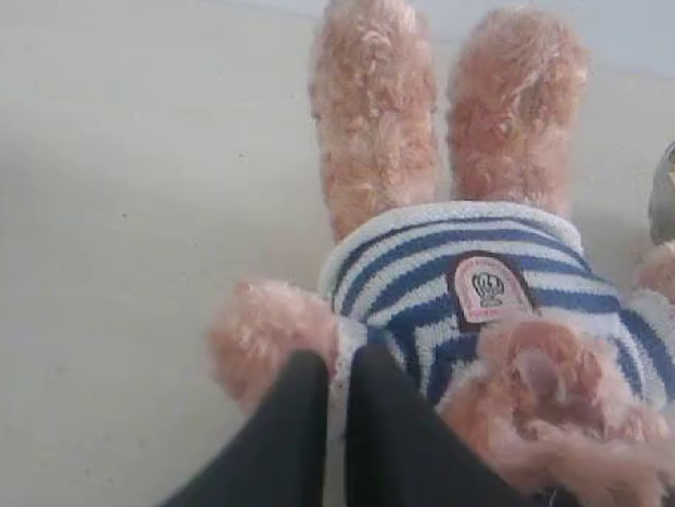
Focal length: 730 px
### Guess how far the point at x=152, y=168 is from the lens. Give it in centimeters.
About 44.3 cm from the camera.

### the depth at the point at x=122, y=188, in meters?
Approximately 0.424 m.

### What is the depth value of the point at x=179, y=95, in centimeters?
Approximately 51.4 cm.

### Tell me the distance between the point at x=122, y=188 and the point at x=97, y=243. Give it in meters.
Estimated: 0.051 m.

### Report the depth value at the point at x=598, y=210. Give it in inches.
Around 19.2 in.

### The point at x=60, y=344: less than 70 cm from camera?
yes

